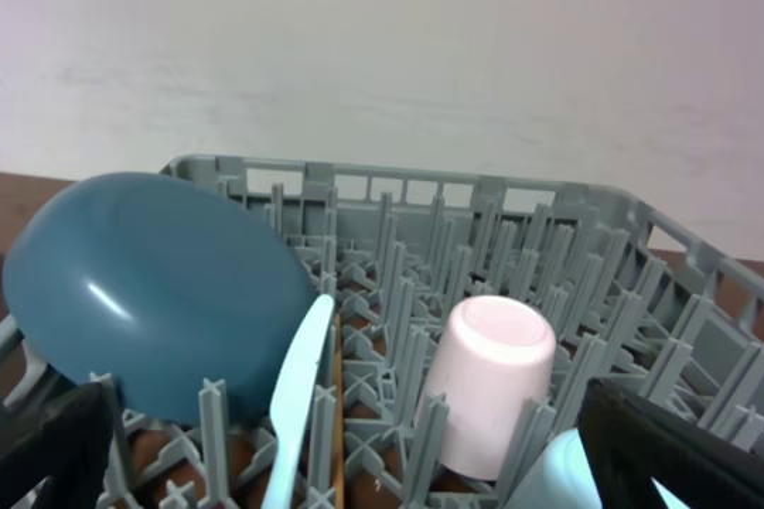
<question>Relative to my fingertips, how far to the side is the pinkish-white cup at x=490, y=369? Round it.</question>
<answer>right: 7 centimeters</answer>
<question>how far ahead of the gripper tips is the pinkish-white cup at x=490, y=369 along its axis
Round it.</question>
<answer>12 centimeters</answer>
